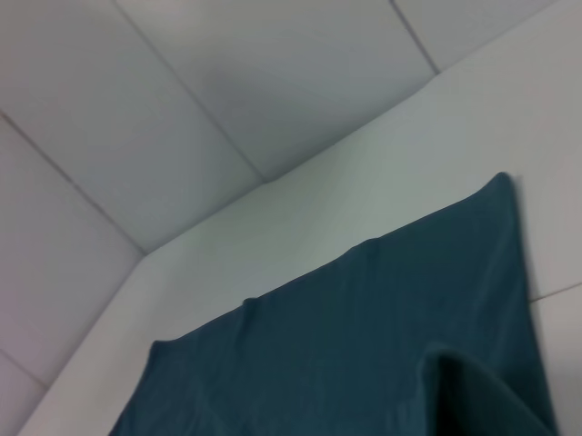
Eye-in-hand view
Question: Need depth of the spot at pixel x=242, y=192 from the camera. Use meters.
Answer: 1.155 m

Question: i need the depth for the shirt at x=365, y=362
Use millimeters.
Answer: 461 mm

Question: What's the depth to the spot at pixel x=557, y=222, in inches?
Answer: 17.2 in

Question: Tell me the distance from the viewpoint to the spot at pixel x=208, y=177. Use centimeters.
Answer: 115.9 cm

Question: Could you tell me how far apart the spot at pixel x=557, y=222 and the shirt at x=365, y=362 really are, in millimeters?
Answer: 191 mm

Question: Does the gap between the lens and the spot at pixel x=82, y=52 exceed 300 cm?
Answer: No

